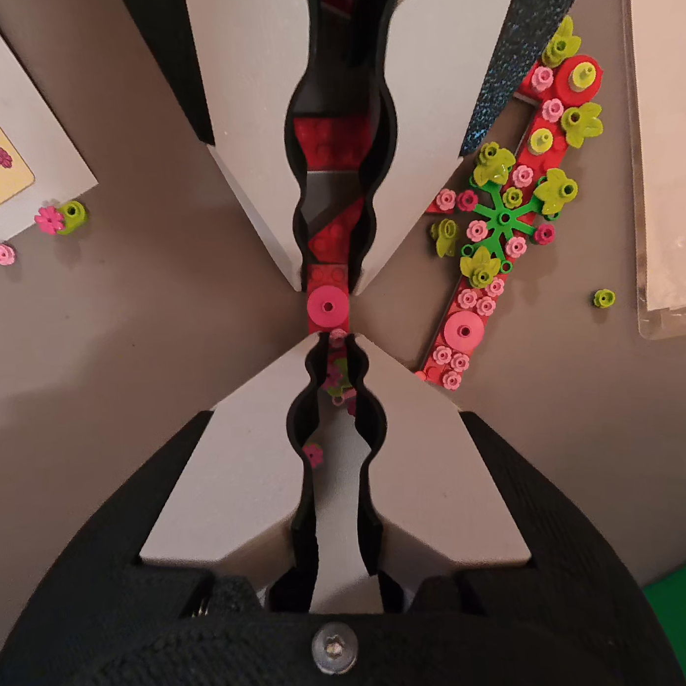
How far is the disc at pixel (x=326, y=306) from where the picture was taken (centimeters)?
15.6 centimeters.
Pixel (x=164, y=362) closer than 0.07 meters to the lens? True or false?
False.
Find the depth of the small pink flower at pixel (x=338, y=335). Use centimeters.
15.2 centimeters.
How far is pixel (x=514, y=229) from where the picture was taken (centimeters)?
15.8 centimeters.
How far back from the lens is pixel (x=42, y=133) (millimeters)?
155 millimeters.
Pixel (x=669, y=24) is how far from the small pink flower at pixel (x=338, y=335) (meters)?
0.171 meters.
